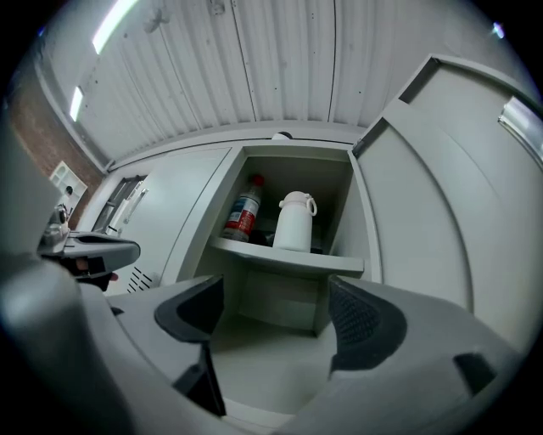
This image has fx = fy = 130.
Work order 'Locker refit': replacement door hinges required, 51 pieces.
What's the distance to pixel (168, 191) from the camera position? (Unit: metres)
approx. 0.239 metres
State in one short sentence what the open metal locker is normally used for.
It is normally used for storing belongings or supplies.
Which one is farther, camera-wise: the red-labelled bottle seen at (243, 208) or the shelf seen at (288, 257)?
the red-labelled bottle
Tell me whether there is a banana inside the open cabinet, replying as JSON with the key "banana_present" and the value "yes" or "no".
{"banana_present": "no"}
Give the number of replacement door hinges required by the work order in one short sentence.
The work order requires 51 replacement door hinges.
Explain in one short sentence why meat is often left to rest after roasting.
Resting helps the meat keep its juices when it is cut.
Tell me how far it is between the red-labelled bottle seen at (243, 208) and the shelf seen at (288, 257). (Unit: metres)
approx. 0.169 metres
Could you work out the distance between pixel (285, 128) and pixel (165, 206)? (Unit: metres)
approx. 1.153 metres
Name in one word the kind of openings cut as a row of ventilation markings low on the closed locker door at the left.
Slots
